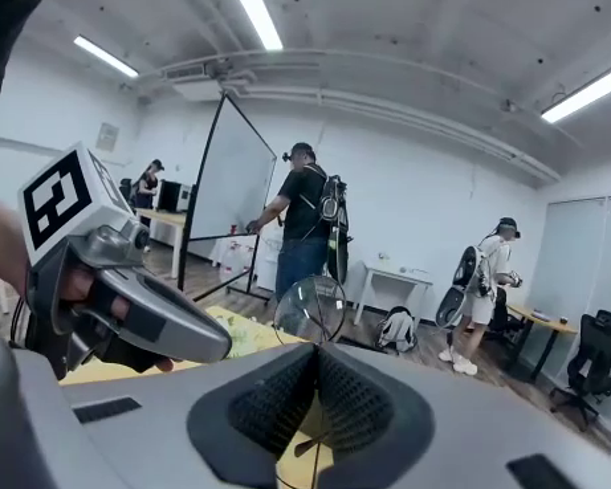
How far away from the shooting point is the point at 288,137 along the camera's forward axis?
2.994m

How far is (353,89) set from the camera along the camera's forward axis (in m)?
2.530

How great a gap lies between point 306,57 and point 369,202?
7.557 ft

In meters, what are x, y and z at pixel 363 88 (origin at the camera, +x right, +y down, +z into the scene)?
(0.847, -2.357, 2.492)

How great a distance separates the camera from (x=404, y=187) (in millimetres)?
2740

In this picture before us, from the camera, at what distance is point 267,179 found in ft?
7.100

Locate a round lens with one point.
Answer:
(310, 306)

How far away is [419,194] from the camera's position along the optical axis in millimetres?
2707

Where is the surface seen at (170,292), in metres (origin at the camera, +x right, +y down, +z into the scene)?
(-0.124, 0.043, 0.164)

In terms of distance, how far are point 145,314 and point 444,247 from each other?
3387mm

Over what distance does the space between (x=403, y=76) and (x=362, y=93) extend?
2.138 feet

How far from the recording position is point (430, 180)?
104.96 inches

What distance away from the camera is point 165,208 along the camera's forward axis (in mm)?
2775

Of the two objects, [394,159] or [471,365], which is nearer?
[471,365]

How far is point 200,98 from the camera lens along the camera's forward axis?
3099 millimetres

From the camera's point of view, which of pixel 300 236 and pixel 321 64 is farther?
pixel 321 64

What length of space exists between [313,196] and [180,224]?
1.891m

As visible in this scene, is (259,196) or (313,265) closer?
(313,265)
